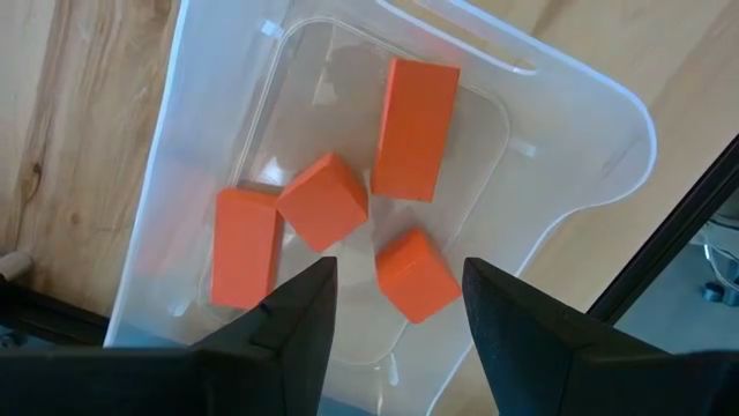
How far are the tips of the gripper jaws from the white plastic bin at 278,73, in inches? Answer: The white plastic bin at 278,73 is 5 inches away.
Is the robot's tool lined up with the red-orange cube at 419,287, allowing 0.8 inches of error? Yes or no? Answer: no
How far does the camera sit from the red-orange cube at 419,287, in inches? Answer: Close to 7 inches.
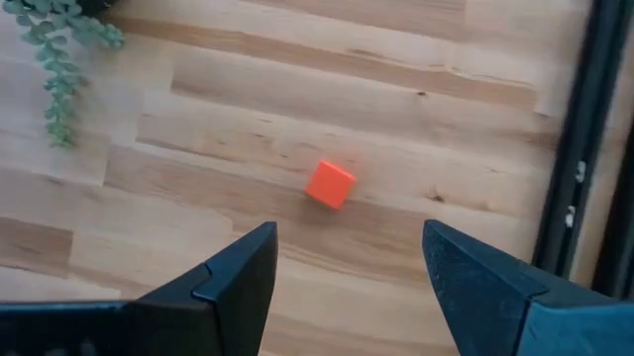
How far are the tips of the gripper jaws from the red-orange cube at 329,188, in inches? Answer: The red-orange cube at 329,188 is 6 inches away.
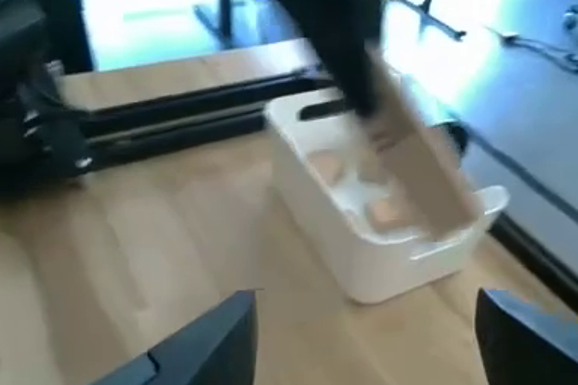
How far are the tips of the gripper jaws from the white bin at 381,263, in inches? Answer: The white bin at 381,263 is 10 inches away.
